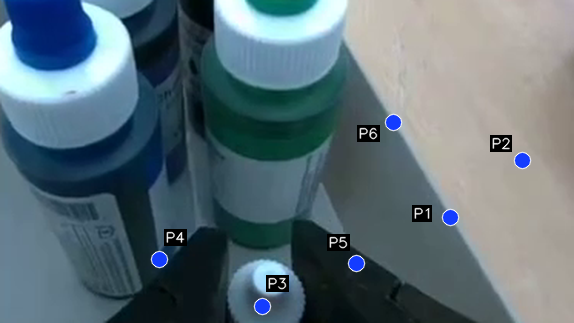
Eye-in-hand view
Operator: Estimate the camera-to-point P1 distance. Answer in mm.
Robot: It's about 123 mm away.
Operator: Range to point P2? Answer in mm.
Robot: About 210 mm from the camera.
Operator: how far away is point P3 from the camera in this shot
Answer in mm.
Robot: About 83 mm from the camera.
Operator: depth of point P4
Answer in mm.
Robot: It's 141 mm away.
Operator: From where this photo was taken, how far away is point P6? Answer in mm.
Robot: 139 mm from the camera.
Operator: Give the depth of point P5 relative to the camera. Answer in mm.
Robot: Looks like 86 mm.
